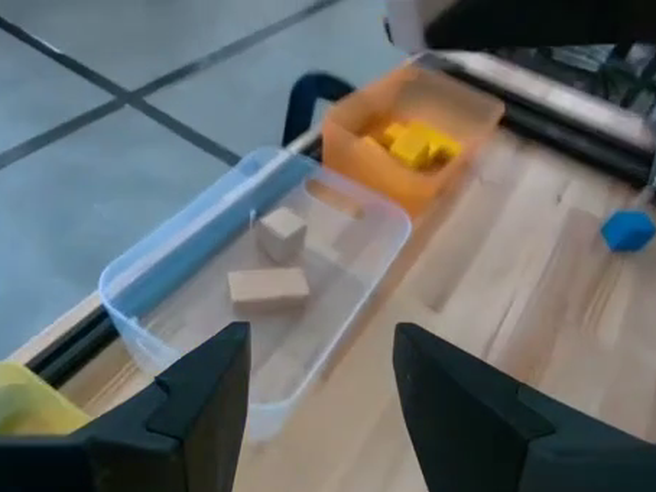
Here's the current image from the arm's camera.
What's the spatial distance between the blue block @ [629, 230] and the yellow bin @ [3, 403]?
Answer: 54.0cm
Set the gripper width for the blue block: how wide is it?
Answer: 4.6cm
For this image, determine the depth of the blue block.
Answer: 45.0cm
